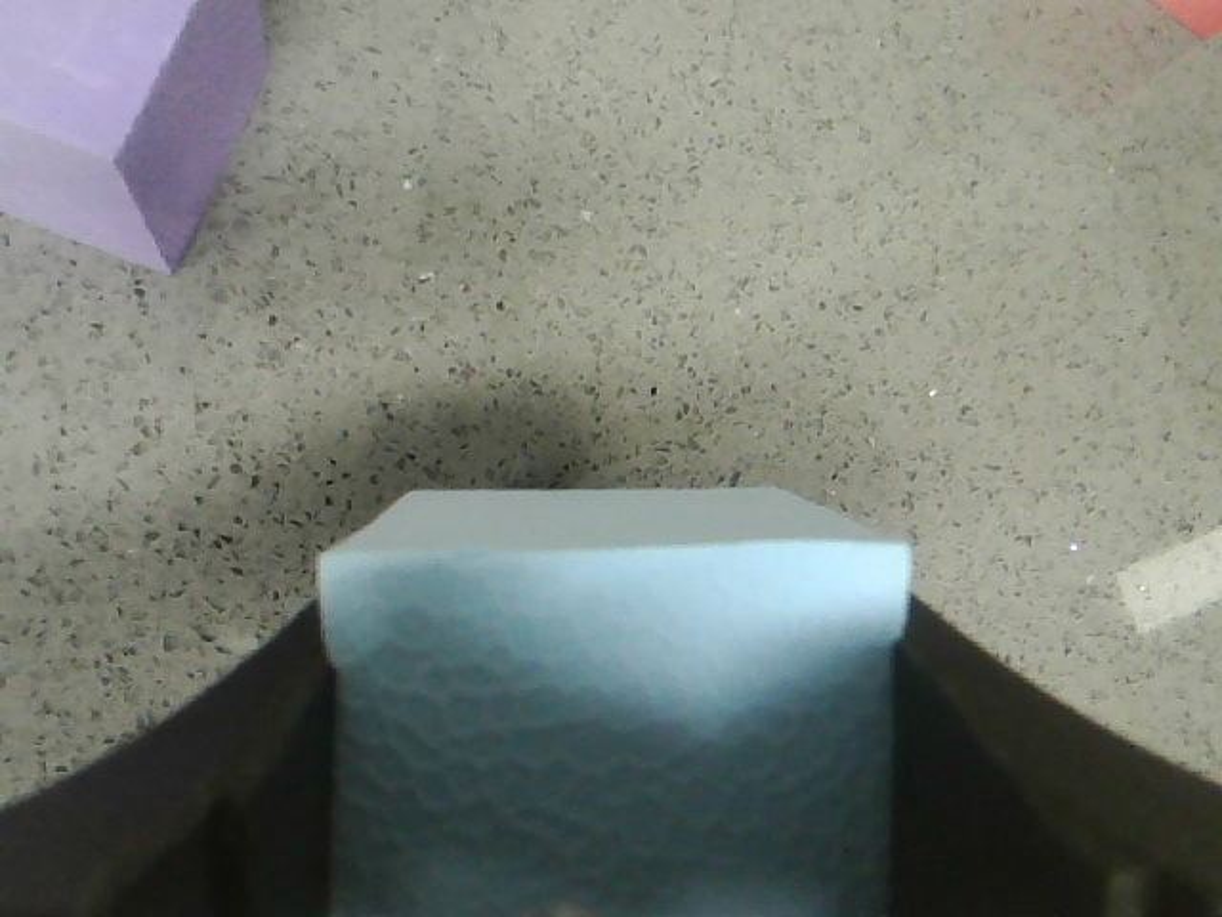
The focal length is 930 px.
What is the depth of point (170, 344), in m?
0.218
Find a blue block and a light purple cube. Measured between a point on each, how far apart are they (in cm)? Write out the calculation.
Blue block: pixel (617, 696), depth ≈ 9.2 cm
Light purple cube: pixel (128, 96), depth ≈ 16.8 cm
Difference in the image plane ≈ 12.1 cm
Depth difference = 16.8 − 9.2 = 7.6 cm
Total distance = √(difference in the image plane² + depth difference²) = √(12.1² + 7.6²) = 14.3 cm
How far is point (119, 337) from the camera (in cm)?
21.5
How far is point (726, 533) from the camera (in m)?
0.099
